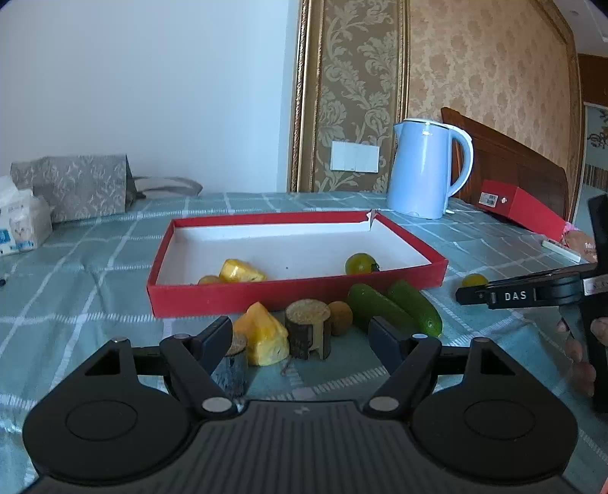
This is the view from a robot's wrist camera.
d(the taller wood stub @ (309, 328), the surface at (138, 325)):
14.6 cm.
dark bark-sided stub position in the image:
(231, 366)
camera-to-small brown round fruit @ (341, 323) distance:
21.9 cm.
the grey patterned bag z distance from camera:
41.1 cm.
